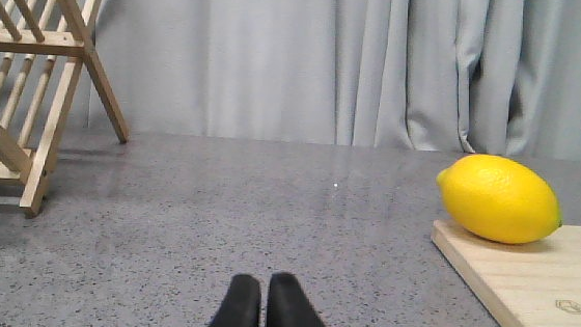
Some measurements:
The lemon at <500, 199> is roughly six centimetres across.
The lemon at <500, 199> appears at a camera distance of thirty-eight centimetres.
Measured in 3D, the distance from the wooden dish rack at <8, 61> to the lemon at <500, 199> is forty-nine centimetres.
